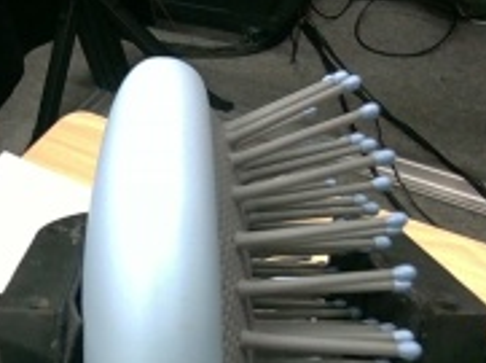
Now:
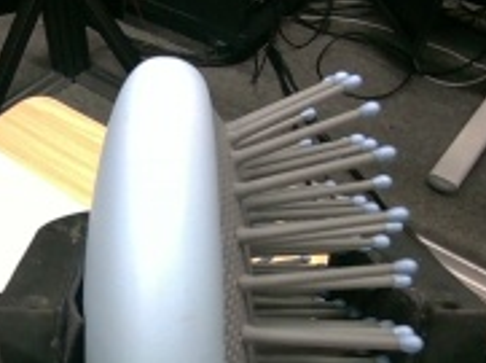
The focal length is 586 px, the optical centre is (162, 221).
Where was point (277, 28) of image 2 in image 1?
[309, 3]
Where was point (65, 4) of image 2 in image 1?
[97, 22]
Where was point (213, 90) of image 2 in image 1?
[254, 77]
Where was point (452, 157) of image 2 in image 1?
out of view
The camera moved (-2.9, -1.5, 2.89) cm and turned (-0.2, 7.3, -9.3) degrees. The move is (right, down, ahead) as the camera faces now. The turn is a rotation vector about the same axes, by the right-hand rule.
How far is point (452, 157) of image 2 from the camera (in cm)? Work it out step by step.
Same point in image 1: out of view, so can't triangulate
Estimated depth ≈ 135.9 cm
